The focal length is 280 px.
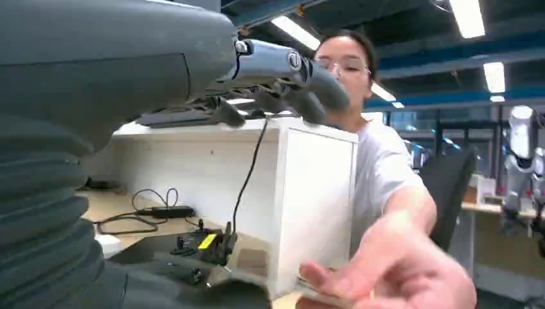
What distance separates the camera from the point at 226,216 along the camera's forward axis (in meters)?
0.770

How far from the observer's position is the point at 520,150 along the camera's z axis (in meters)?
1.575
